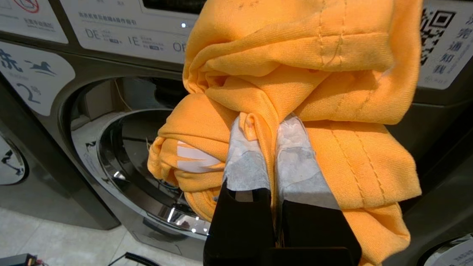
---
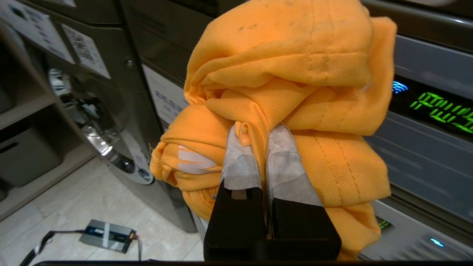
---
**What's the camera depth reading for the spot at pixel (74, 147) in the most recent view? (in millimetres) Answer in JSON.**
{"value_mm": 1415}

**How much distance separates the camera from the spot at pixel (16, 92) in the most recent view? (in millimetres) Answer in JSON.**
{"value_mm": 1096}

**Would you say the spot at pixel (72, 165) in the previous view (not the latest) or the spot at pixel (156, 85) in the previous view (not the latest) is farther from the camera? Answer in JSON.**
{"value": "spot at pixel (72, 165) in the previous view (not the latest)"}

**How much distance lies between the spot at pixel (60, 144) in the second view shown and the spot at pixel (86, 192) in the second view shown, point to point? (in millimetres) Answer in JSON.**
{"value_mm": 435}

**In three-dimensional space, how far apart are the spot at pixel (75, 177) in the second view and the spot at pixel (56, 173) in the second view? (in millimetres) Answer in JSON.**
{"value_mm": 106}

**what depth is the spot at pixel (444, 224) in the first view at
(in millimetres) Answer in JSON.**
{"value_mm": 430}

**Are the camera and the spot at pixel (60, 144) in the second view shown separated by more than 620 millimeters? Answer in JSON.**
{"value": true}

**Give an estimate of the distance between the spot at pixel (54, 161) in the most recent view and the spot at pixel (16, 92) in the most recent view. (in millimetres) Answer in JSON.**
{"value_mm": 397}

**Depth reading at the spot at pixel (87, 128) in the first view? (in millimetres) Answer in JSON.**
{"value_mm": 484}

